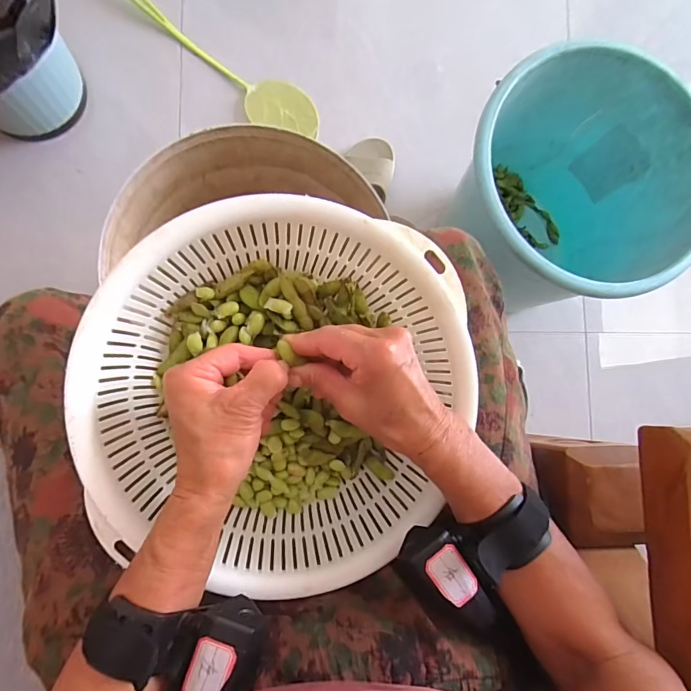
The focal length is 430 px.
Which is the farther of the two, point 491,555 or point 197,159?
point 197,159

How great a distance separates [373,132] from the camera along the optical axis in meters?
0.885

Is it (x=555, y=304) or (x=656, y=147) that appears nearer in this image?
(x=656, y=147)

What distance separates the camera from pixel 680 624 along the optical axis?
0.258 metres

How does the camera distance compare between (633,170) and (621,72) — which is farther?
(633,170)

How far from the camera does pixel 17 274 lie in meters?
0.809

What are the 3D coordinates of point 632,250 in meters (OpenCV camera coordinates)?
(0.468, -0.153, 0.713)

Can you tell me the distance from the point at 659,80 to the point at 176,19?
2.711 ft

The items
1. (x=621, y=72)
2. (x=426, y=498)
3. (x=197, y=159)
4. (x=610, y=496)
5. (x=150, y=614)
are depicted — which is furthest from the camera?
(x=621, y=72)

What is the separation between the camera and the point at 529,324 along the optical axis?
865mm

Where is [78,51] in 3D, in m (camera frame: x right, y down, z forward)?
(-0.468, -0.514, 0.801)

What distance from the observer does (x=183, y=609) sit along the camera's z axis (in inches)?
9.87

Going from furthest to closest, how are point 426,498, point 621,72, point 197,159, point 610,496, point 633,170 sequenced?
point 633,170
point 621,72
point 197,159
point 610,496
point 426,498

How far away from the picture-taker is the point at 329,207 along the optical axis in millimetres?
299

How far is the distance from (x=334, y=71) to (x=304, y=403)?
79.5 centimetres

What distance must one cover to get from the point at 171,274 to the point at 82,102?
2.324 ft

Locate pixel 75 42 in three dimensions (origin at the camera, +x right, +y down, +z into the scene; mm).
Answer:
(-473, -528, 800)

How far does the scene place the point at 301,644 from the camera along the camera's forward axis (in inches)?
10.24

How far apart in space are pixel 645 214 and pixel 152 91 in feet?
2.887

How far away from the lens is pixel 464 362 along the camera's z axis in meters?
0.314

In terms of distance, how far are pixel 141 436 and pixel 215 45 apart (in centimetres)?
84.7

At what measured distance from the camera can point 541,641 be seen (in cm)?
26.4

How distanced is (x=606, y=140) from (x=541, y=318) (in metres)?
0.312
